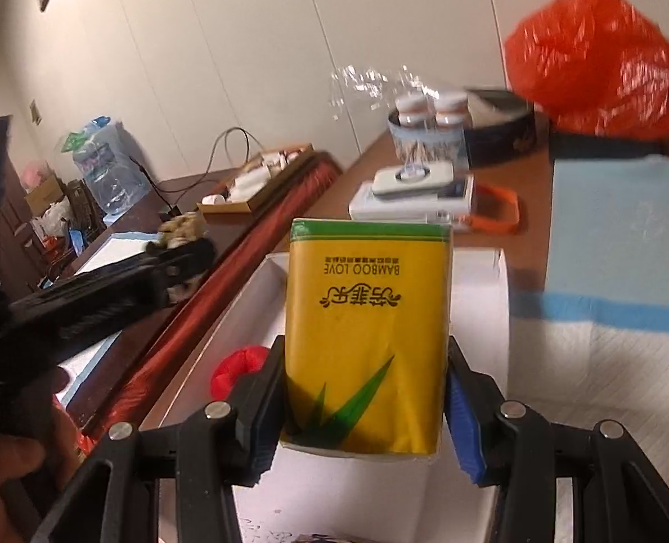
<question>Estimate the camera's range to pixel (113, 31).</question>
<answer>~0.93 meters</answer>
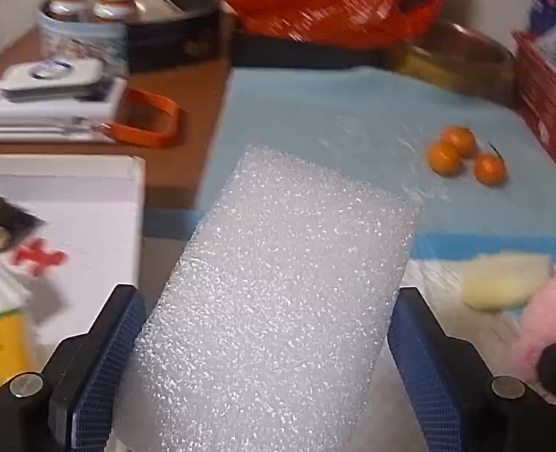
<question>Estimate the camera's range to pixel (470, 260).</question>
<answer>~0.35 meters</answer>
